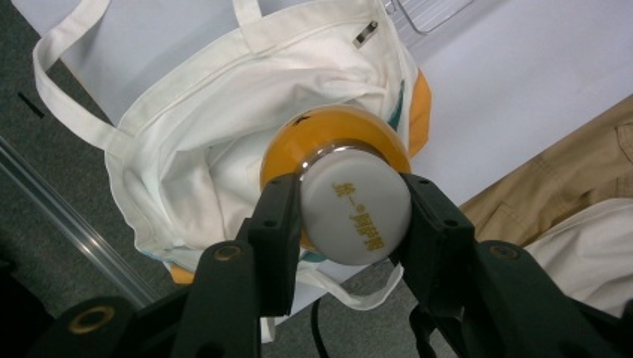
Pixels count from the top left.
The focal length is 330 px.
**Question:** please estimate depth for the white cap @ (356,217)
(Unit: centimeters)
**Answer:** Approximately 9.1 centimeters.

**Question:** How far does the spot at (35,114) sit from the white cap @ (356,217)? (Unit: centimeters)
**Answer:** I'd say 135.3 centimeters.

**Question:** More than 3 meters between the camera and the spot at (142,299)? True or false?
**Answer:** False

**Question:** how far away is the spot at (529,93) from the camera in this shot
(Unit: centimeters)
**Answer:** Approximately 36.3 centimeters.

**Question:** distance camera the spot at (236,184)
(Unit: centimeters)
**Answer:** 38.4 centimeters, roughly.

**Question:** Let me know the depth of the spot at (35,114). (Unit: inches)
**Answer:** 41.3 inches from the camera.

